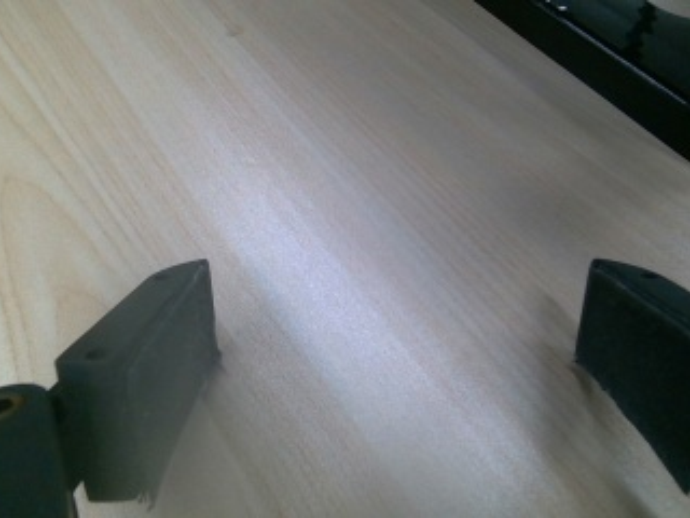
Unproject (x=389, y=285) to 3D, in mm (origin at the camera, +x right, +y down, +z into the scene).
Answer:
(10, 6, 110)

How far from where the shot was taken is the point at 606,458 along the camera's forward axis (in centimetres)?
9.1

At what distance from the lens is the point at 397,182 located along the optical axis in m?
0.125

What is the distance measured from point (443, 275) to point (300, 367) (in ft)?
0.129

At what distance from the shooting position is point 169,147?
13.4 centimetres

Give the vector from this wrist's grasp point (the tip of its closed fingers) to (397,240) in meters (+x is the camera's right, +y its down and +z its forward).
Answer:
(0.002, -0.011, 0.004)

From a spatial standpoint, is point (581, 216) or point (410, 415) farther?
point (581, 216)

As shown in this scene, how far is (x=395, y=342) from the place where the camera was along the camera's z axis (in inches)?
4.09

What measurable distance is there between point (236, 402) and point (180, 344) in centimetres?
2.9

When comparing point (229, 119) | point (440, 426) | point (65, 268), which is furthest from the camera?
point (229, 119)

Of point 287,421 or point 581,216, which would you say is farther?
point 581,216

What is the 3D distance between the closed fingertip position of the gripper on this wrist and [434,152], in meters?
0.042

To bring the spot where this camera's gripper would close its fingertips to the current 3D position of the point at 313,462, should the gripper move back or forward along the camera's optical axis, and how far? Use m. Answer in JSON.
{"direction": "back", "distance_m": 0.019}

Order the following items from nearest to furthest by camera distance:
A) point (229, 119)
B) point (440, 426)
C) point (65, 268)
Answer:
point (440, 426) < point (65, 268) < point (229, 119)

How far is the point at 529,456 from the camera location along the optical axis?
0.300 ft

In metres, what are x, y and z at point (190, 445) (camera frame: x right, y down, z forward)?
(-0.031, 0.038, 0.095)

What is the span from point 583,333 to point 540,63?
3.71 inches

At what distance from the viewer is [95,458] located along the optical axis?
61 millimetres

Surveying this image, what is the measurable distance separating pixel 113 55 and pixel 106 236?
71mm

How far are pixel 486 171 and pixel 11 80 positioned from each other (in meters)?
0.149

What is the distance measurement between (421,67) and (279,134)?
1.98 inches

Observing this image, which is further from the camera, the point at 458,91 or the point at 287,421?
the point at 458,91

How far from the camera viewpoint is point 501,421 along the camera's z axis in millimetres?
95

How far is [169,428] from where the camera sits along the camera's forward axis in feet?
0.240

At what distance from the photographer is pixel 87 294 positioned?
0.112 metres

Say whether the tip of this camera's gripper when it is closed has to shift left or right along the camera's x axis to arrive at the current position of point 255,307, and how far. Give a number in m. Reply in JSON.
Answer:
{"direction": "left", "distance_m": 0.032}

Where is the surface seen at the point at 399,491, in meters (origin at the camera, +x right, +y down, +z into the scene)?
(0.011, 0.045, 0.090)
